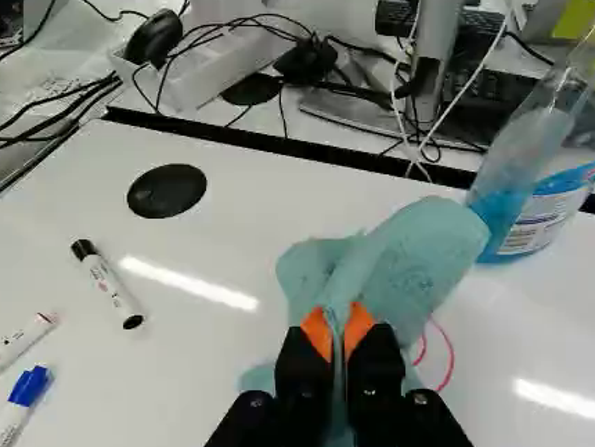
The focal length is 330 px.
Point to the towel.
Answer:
(411,253)

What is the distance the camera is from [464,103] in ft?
1.287

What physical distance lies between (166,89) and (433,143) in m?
0.347

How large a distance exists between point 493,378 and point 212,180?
0.345 metres

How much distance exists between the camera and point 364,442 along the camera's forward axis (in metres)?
0.098

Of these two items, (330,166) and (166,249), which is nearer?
(166,249)

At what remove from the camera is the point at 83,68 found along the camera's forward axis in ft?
2.289

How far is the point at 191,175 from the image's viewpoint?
409 millimetres

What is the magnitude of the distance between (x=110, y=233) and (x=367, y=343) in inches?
12.98

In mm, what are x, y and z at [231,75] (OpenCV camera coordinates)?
(-90, -207, 505)

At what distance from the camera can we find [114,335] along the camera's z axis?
287 mm

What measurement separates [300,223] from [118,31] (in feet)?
2.282

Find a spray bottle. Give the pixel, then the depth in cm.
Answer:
[565,137], 20.3 cm

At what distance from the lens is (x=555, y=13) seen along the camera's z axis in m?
0.494

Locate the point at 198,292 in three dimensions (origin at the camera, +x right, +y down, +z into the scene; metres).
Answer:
(-0.089, 0.064, 0.306)

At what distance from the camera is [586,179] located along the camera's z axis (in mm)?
218

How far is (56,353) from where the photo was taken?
11.10 inches

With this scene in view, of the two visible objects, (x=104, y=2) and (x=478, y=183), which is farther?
(x=104, y=2)
